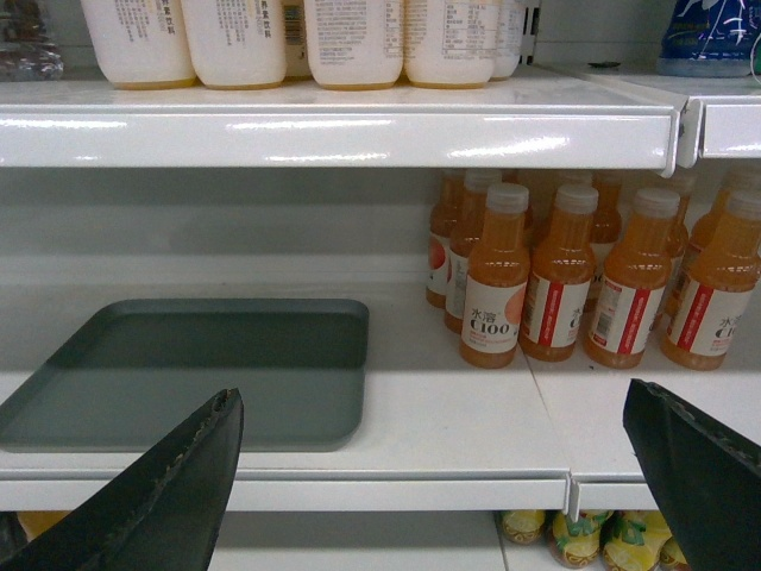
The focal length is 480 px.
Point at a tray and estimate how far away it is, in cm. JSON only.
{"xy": [112, 359], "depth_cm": 53.8}
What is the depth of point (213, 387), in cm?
49.5
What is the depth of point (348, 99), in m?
0.28
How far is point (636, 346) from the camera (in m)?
0.52
